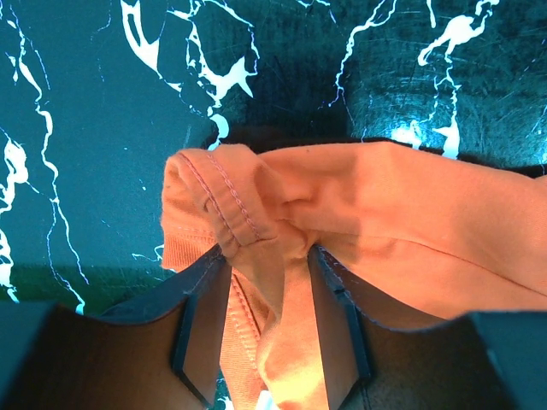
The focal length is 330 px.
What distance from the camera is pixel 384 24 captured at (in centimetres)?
11.6

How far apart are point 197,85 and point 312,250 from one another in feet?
0.264

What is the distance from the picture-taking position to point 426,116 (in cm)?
12.5

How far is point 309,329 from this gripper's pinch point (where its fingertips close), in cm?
4.1

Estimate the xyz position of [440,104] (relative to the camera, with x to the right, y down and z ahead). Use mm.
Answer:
(62, -39, 123)

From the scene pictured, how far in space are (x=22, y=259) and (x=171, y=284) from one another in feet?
0.453

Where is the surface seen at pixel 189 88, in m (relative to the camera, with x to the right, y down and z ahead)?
(-0.034, -0.048, 0.133)

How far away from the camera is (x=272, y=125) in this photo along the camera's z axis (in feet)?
0.441

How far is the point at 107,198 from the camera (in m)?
0.157

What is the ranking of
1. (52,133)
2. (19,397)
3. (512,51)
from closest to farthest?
(19,397)
(512,51)
(52,133)

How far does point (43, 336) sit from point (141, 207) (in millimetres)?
131

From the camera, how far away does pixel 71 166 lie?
0.154 m

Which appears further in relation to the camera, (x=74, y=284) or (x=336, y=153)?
(x=74, y=284)

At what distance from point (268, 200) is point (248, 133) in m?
0.030

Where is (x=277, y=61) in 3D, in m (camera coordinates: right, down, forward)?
(0.001, -0.055, 0.125)

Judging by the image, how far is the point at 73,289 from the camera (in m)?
0.182

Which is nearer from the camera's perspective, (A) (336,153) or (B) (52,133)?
(A) (336,153)

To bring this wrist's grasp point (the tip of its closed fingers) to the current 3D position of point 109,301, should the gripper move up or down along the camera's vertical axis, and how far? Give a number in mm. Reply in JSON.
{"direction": "down", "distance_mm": 32}

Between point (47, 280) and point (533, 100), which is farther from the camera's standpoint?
point (47, 280)

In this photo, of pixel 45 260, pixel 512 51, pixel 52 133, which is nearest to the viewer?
pixel 512 51

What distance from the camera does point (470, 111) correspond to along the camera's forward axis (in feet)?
0.403

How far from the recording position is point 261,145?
0.138m

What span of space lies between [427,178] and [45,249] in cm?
18.9

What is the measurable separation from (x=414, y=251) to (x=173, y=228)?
0.334 feet

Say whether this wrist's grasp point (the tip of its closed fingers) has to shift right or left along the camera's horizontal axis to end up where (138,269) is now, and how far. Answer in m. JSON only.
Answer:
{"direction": "left", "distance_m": 0.068}

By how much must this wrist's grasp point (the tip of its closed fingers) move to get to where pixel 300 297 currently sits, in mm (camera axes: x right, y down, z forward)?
(13, 21, 0)

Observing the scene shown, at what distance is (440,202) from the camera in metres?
0.128
